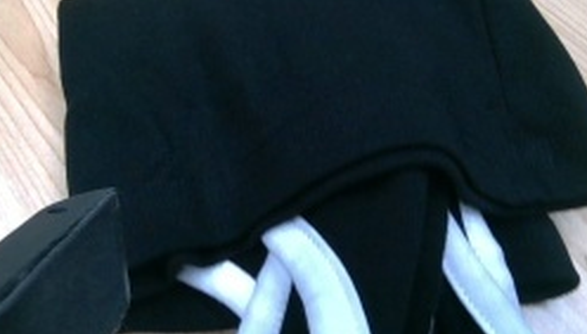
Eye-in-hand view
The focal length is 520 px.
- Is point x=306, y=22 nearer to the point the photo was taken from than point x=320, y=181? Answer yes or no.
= No
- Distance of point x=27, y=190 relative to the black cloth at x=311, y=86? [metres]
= 0.093
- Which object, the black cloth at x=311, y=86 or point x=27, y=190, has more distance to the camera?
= point x=27, y=190
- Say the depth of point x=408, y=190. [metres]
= 0.109
